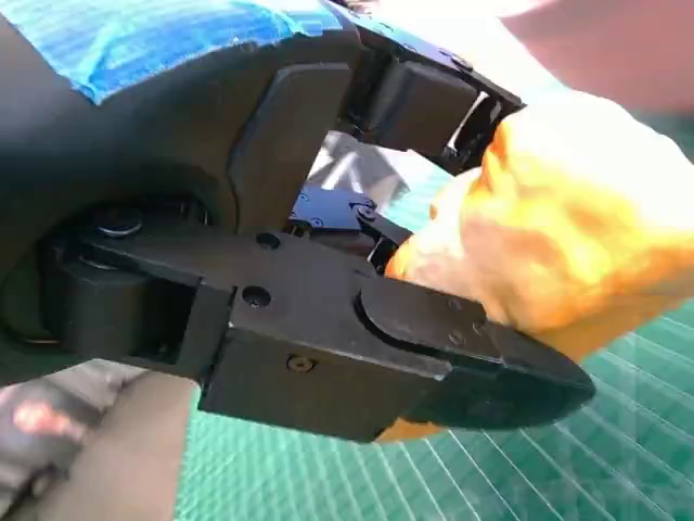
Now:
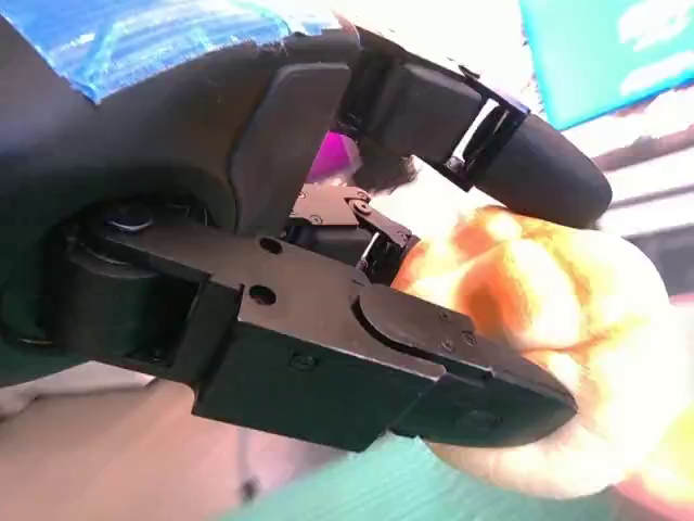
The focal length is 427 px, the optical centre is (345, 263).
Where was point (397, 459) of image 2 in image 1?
[402, 210]
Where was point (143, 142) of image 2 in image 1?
on the gripper
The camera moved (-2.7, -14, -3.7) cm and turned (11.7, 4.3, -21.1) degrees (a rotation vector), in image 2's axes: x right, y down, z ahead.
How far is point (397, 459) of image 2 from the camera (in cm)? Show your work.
Same point in image 1: (402, 210)
Lens distortion: small
Corrected for the turn = (402, 210) rotated by (-11.7, -4.3, 21.1) degrees = (369, 314)
Disparity in y = 314 - 459 = -145 px
Pixels from centre = 314 - 263 = 51 px
Depth = (focal length * move down - pixels from centre * move ahead) / disparity = (427 * (-14) - 51 * (-3.7)) / (-145) = (-5978 - (-188.7)) / (-145) = -5789.3 / (-145) = 39.9 cm
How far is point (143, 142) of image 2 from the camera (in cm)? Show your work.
Same point in image 1: it moves with the camera, so can't triangulate
Depth by eye ~ 5.9 cm
